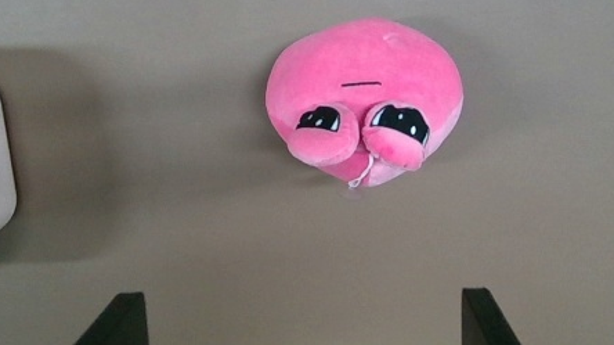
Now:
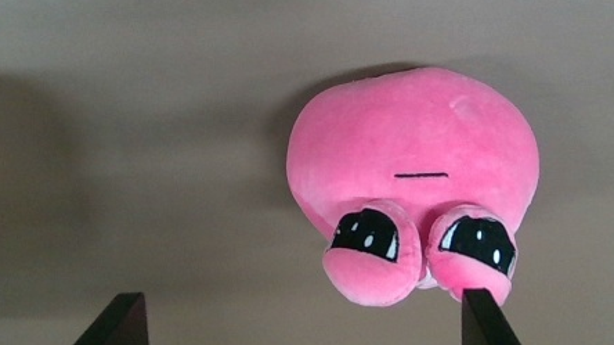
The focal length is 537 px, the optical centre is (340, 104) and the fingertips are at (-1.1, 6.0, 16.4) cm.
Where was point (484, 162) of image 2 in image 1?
[410, 76]
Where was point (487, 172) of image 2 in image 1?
[412, 83]
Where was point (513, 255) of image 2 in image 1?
[427, 133]
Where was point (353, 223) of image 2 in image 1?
[309, 115]
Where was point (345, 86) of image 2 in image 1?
[307, 36]
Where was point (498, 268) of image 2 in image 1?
[414, 137]
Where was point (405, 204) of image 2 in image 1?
[349, 104]
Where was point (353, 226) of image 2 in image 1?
[309, 116]
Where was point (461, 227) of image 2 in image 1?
[386, 111]
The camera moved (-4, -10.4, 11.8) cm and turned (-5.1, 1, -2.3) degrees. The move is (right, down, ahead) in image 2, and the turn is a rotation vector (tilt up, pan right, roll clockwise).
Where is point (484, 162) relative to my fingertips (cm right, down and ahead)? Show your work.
In image 1: (410, 76)
Lens distortion: small
With the camera's turn undone = (410, 76) rotated by (5.1, -1, 2.3) degrees = (403, 31)
Parallax in y = 31 - 162 = -131 px
Pixels from centre = 31 - 104 = -73 px
Depth = (focal length · move down - pixels from centre · move ahead) / parallax = (537 · (-10.4) - (-73) · 11.8) / (-131) = (-5584.8 - (-861.4)) / (-131) = -4723.4 / (-131) = 36.1 cm
Right of the camera = (x - centre x) · depth / focal length = (484 - 340) · 36.1 / 537 = 9.7 cm
Down from the camera = (y - centre y) · depth / focal length = (162 - 104) · 36.1 / 537 = 3.9 cm
From the fingertips = (right, down, depth) - fingertips = (9.7, 3.9, 36.1) - (-1.1, 6.0, 16.4) = (10.8, -2.1, 19.7) cm
Would closing now pinch that exact spot? no
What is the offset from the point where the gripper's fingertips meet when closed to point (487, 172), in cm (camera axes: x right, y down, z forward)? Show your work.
In image 1: (412, 83)
Lens distortion: small
With the camera's turn undone = (412, 83) rotated by (5.1, -1, 2.3) degrees = (405, 38)
Parallax in y = 38 - 172 = -134 px
Pixels from centre = 38 - 104 = -66 px
Depth = (focal length · move down - pixels from centre · move ahead) / parallax = (537 · (-10.4) - (-66) · 11.8) / (-134) = (-5584.8 - (-778.8)) / (-134) = -4806 / (-134) = 35.9 cm
Right of the camera = (x - centre x) · depth / focal length = (487 - 340) · 35.9 / 537 = 9.8 cm
Down from the camera = (y - centre y) · depth / focal length = (172 - 104) · 35.9 / 537 = 4.5 cm
From the fingertips = (right, down, depth) - fingertips = (9.8, 4.5, 35.9) - (-1.1, 6.0, 16.4) = (10.9, -1.5, 19.5) cm
Would closing now pinch that exact spot? no
